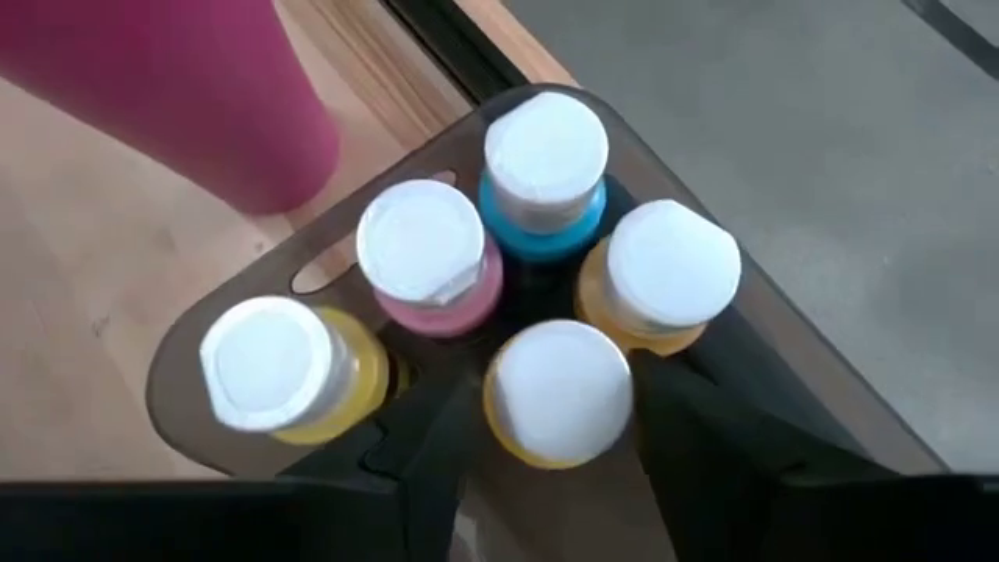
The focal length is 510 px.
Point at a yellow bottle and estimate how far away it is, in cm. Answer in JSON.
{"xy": [558, 395], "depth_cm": 9.5}
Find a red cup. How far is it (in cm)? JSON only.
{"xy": [172, 94], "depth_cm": 13.7}
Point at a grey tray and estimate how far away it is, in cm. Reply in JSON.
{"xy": [782, 389], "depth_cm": 17.8}
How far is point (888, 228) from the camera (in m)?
1.11
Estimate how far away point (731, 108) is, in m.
1.20
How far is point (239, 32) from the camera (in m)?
0.14
